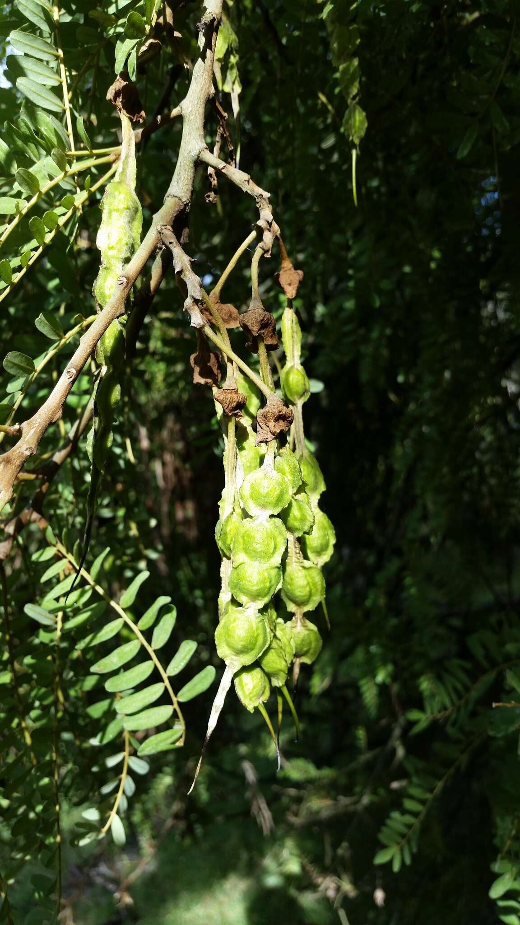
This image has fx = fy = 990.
1. Which of the thin green stem @ column 121, row 784 and the hanging seed pod chain @ column 260, row 493 is at the front, depth-wise?
the hanging seed pod chain
2. farther from camera: the spot at column 370, row 94 or the spot at column 454, row 263?
the spot at column 454, row 263
3. Is the spot at column 39, row 656 less than 20 cm from the camera? Answer yes or no.
no
4. what is distance of the spot at column 115, row 240 to the camera
(in cm)
22 cm
5. Distance of the thin green stem @ column 121, row 784 relative to the hanging seed pod chain @ column 260, row 493? (in cm)
17 cm
